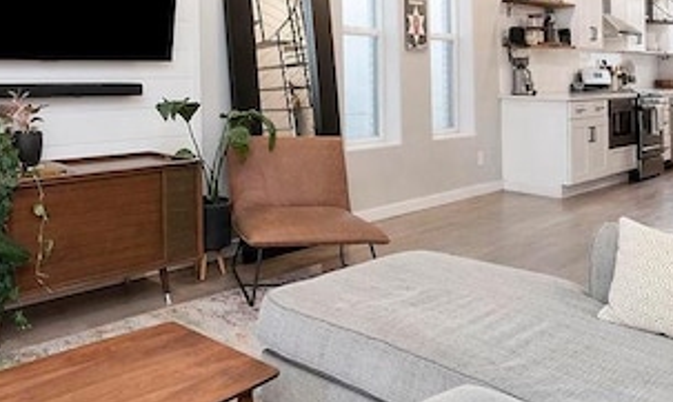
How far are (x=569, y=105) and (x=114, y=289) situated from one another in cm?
452

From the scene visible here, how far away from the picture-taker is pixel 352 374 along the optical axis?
1.93 m

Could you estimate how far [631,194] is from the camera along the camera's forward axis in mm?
6909

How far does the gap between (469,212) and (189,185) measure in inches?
116

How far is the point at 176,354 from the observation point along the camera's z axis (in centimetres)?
190

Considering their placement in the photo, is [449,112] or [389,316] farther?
[449,112]

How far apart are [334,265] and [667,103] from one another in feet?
19.5

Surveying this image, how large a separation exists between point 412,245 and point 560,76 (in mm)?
3790

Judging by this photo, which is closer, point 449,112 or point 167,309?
point 167,309

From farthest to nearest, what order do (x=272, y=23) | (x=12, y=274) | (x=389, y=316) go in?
(x=272, y=23) > (x=12, y=274) > (x=389, y=316)

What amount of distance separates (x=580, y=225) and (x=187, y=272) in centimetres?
305

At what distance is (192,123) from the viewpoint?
13.4 ft

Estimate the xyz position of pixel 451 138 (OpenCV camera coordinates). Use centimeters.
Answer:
(100, -57, 622)

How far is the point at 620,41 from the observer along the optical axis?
867 centimetres

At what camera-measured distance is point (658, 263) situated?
2.07 meters

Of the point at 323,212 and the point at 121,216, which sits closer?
the point at 121,216

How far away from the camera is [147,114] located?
381 centimetres

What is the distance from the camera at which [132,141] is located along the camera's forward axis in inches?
148

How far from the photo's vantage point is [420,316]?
2018 mm

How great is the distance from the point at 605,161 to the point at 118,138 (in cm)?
511

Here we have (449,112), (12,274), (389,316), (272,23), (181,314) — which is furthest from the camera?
(449,112)

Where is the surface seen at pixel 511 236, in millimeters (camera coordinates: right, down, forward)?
(1202, 227, 5039)

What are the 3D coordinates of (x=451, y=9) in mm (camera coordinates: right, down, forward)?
(1047, -1766, 6327)
